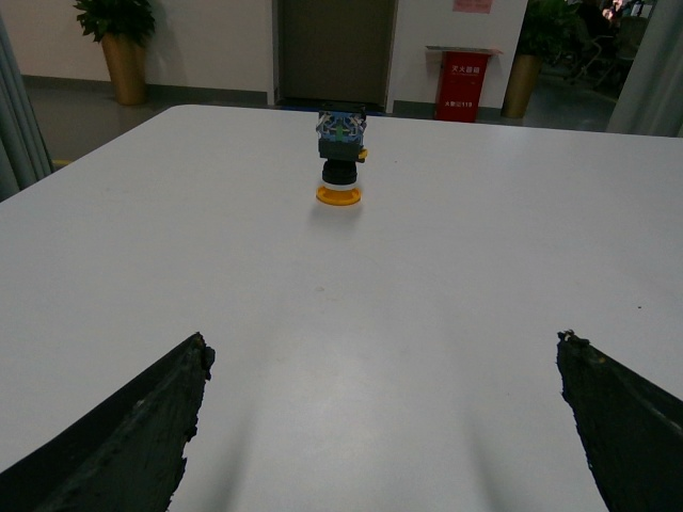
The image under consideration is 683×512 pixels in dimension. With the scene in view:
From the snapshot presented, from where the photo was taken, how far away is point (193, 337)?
9.5 centimetres

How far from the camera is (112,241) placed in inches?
12.06

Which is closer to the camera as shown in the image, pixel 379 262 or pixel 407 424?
pixel 407 424

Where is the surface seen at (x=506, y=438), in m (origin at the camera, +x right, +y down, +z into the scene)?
(0.070, 0.074, 0.178)

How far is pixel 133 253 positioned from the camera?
29.3 centimetres

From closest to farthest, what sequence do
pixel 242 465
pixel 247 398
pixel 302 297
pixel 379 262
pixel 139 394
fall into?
pixel 139 394 < pixel 242 465 < pixel 247 398 < pixel 302 297 < pixel 379 262

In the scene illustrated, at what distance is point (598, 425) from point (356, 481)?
100 mm

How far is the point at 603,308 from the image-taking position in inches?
10.48

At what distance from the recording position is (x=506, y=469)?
0.546ft

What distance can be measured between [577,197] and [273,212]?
0.306m

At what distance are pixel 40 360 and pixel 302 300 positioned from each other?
13.6cm

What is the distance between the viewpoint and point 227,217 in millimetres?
346

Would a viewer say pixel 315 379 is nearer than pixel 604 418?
No

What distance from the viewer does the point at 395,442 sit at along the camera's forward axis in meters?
0.175

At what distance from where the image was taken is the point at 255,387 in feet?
0.643

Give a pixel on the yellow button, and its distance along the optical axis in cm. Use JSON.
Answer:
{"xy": [340, 159], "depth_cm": 34.7}

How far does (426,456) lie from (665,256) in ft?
0.928

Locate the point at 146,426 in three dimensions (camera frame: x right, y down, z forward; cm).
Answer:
(-3.4, 2.8, 7.3)
